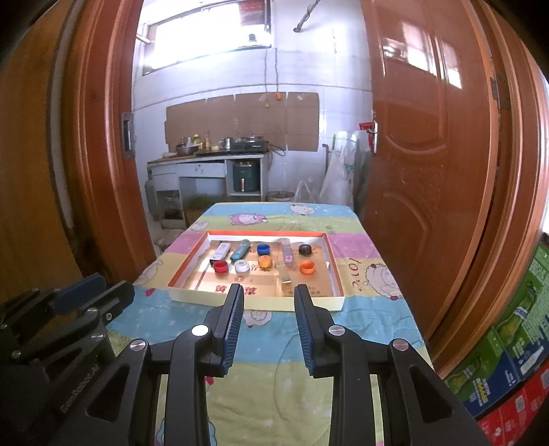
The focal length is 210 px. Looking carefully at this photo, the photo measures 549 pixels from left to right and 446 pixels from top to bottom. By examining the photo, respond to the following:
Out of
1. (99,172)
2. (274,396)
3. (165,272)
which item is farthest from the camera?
(165,272)

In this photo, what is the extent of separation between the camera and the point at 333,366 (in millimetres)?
66

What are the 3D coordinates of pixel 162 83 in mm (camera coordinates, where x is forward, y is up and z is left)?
(1868, 1879, 1338)

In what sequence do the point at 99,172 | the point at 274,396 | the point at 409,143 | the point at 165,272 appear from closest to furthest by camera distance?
1. the point at 274,396
2. the point at 99,172
3. the point at 165,272
4. the point at 409,143

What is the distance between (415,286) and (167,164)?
2130mm

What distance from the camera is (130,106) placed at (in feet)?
1.022

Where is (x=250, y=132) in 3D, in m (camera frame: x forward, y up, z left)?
(2.090, 1.100, 0.221)

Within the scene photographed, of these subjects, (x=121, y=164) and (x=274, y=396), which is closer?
(x=274, y=396)

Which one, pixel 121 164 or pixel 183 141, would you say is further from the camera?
pixel 183 141

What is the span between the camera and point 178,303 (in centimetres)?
33.8

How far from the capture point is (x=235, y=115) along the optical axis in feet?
6.619

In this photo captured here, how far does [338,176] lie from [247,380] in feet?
5.083

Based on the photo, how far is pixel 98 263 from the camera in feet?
1.004

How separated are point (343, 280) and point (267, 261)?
0.511 ft

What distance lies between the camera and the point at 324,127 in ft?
6.516

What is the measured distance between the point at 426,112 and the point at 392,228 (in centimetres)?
53.5

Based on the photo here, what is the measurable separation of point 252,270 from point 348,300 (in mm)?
195

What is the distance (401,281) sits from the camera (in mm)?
739

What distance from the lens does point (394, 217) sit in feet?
2.707

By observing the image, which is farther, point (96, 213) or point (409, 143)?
point (409, 143)

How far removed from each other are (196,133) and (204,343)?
8.305 ft

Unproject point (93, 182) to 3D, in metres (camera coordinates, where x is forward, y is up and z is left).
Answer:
(0.267, 0.092, 0.313)

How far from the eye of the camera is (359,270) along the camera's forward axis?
1.369 feet
